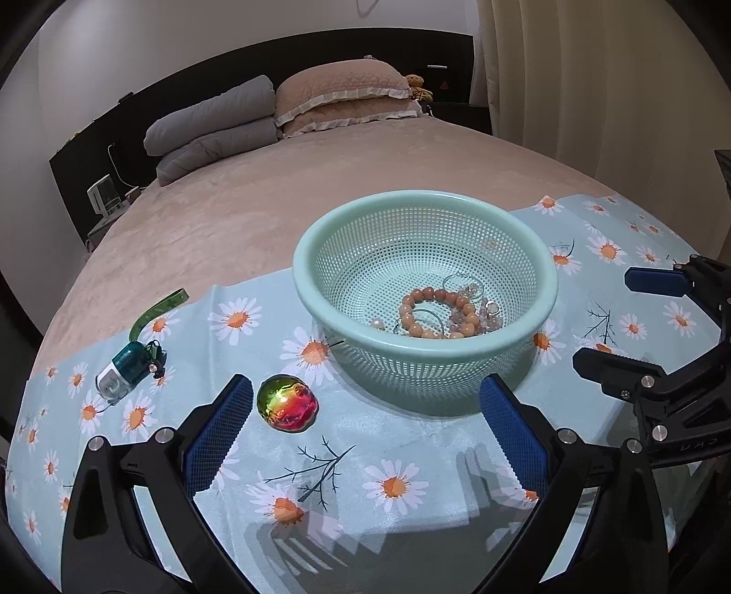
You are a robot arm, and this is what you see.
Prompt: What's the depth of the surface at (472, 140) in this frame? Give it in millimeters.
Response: I'd estimate 751 millimeters.

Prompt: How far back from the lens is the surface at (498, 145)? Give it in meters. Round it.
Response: 0.72 meters or so.

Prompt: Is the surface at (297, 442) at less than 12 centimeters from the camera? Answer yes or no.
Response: no

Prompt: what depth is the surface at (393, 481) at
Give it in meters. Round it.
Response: 0.16 meters.

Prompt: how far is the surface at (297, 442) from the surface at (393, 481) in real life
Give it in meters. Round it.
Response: They're about 0.07 meters apart.

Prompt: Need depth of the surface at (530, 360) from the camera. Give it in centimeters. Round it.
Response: Around 21 centimeters.

